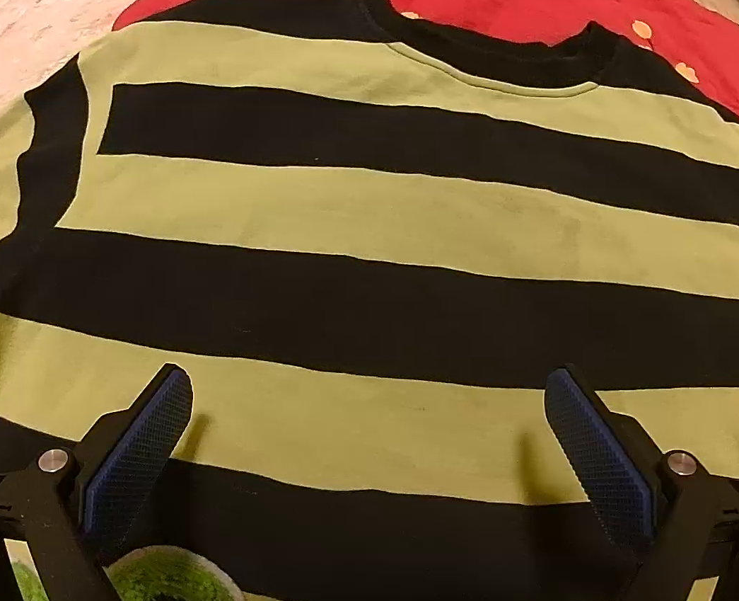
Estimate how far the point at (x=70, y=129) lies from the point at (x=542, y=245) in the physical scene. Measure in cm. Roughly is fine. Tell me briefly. Straight line: 23 centimetres.
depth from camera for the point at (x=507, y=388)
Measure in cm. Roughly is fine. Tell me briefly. Maybe 14 centimetres.
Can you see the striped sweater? Yep
